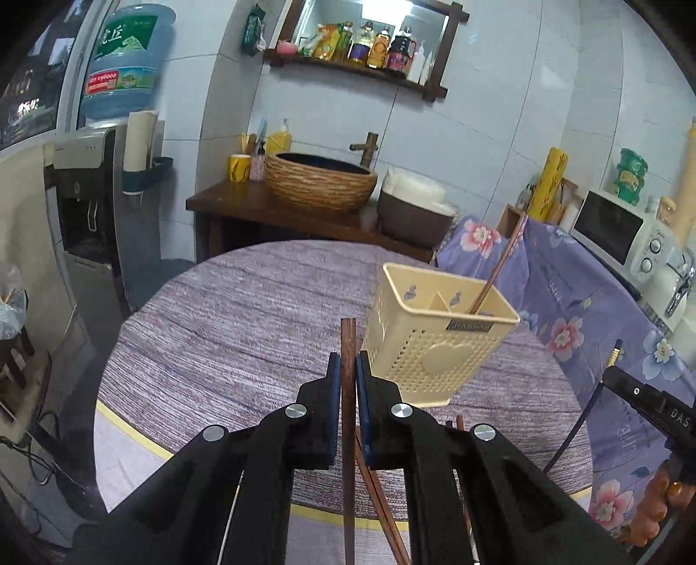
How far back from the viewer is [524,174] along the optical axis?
1.034m

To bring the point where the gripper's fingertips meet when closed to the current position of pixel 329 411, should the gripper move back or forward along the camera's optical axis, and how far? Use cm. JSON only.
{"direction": "back", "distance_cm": 5.0}

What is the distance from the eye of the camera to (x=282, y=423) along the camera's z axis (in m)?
0.073

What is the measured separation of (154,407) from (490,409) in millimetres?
428

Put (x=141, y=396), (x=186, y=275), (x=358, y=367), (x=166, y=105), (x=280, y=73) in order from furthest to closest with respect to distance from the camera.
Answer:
(x=280, y=73), (x=166, y=105), (x=186, y=275), (x=141, y=396), (x=358, y=367)

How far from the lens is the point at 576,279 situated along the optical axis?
65.7cm

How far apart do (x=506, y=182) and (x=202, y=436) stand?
1.421 meters

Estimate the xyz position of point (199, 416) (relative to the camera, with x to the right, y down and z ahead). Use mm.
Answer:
(-155, 129, 223)

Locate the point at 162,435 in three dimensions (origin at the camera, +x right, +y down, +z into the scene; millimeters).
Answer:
(-185, 143, 189)

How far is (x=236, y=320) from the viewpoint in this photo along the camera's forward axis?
1.147 feet

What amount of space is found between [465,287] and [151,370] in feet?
1.228

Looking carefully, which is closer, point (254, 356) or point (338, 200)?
point (254, 356)

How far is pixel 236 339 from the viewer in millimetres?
324

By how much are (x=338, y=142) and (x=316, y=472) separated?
1.141m

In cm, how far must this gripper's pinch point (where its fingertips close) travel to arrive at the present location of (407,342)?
10.8

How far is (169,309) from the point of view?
1.070 feet

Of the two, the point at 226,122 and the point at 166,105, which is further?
the point at 226,122

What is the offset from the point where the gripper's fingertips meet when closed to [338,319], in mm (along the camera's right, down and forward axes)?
(-16, 8, 277)

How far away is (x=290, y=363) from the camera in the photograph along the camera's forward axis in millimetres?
317

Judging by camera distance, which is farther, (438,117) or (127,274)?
(438,117)

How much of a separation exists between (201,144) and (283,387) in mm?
801

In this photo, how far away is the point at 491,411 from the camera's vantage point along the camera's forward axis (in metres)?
0.316

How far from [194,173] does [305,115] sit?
54.1 centimetres

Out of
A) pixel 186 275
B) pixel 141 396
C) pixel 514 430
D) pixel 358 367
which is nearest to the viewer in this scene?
pixel 358 367

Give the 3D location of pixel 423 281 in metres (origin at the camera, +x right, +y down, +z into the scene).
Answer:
(0.077, -0.010, 0.270)

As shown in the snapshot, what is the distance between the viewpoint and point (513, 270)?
80.0 centimetres

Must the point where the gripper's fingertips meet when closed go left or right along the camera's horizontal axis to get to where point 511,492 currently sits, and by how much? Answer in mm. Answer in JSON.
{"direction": "right", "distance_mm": 41}
